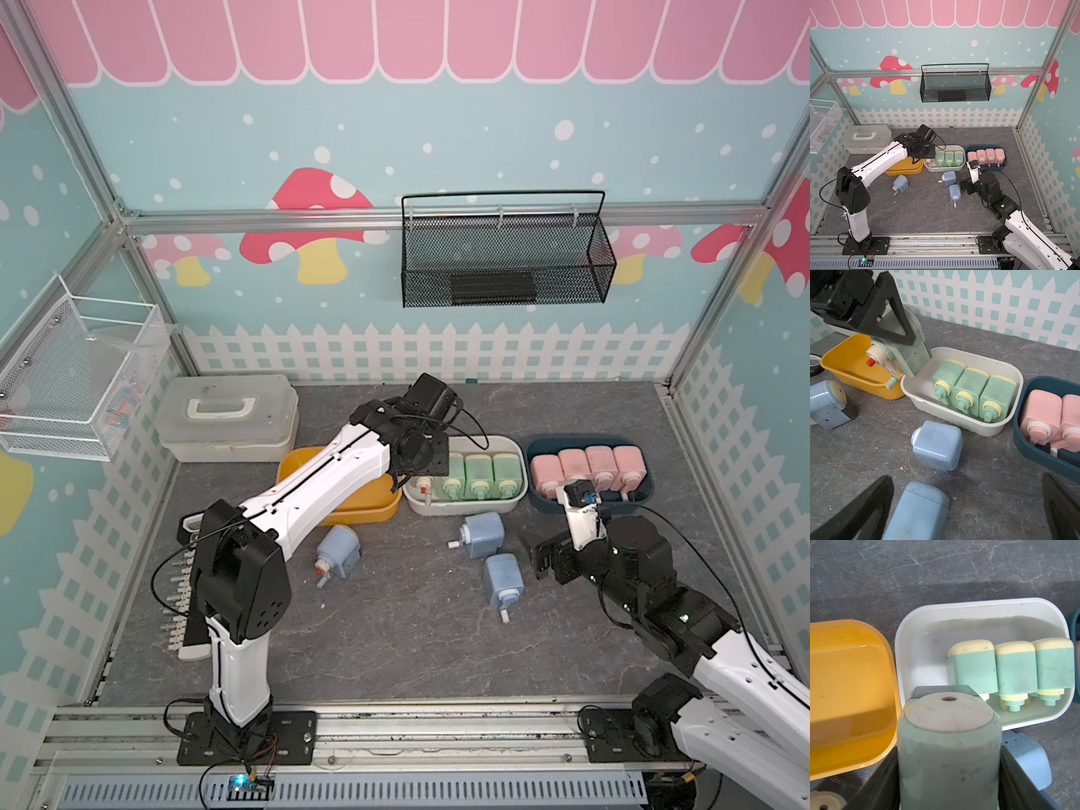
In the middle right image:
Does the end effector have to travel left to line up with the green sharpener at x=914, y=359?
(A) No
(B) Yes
(B)
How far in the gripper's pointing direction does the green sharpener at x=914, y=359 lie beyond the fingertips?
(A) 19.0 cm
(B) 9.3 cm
(A)
